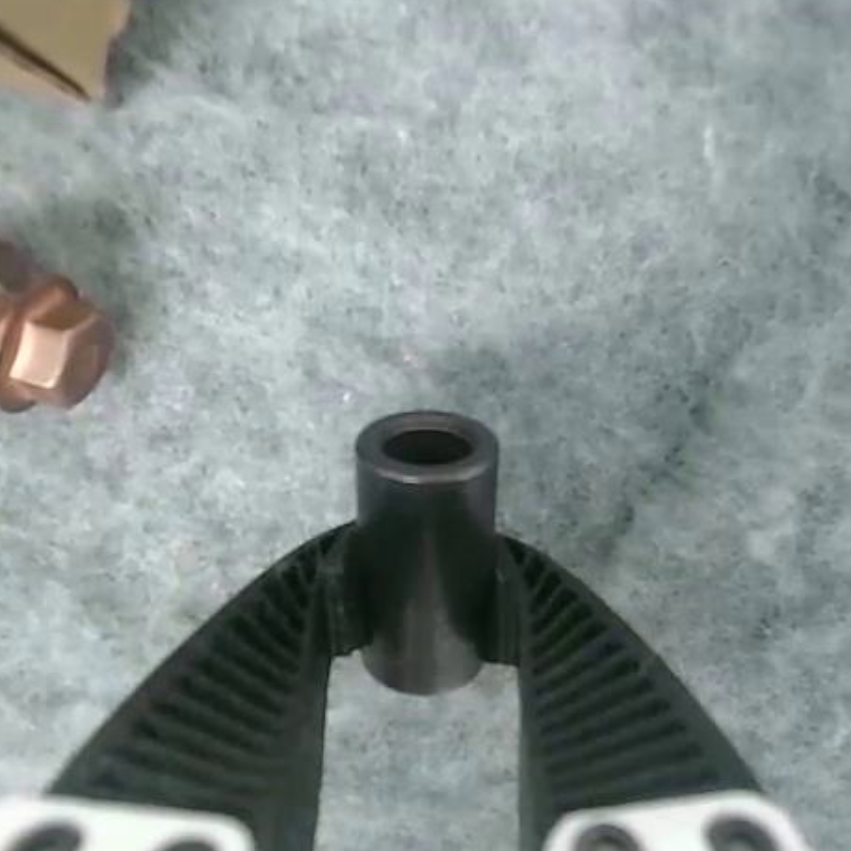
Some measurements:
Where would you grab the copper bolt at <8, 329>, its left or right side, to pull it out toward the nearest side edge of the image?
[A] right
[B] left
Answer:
[B]
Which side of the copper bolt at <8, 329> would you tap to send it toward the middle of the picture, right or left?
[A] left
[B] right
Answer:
[A]
